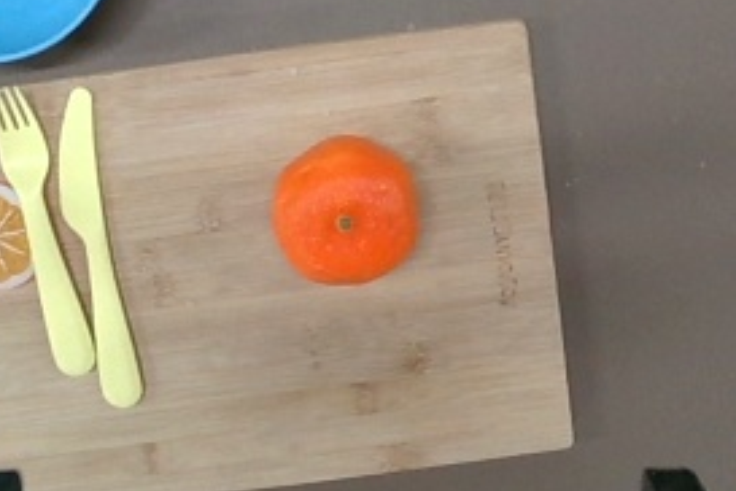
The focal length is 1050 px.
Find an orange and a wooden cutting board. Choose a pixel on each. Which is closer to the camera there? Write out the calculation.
Orange: at (343, 206), depth: about 49.4 cm
Wooden cutting board: at (421, 384), depth: about 56.5 cm
Compare the depths: 49.4 < 56.5
Answer: orange
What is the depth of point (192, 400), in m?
0.565
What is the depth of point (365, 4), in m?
0.553
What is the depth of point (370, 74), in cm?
54.4
